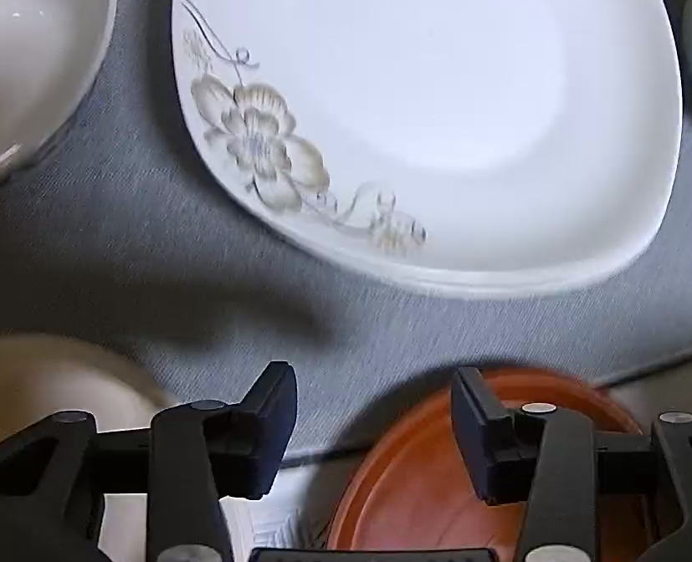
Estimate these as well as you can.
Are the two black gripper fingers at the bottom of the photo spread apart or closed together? Spread apart
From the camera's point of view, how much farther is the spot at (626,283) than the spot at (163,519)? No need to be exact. 18 centimetres
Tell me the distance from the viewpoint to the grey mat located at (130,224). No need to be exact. 21 centimetres
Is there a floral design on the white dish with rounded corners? Yes, there is
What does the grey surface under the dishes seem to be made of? It seems to be made of woven fabric.
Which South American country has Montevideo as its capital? Montevideo is the capital of Uruguay.
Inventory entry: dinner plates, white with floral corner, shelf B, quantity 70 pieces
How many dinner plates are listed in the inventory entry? 70 pieces
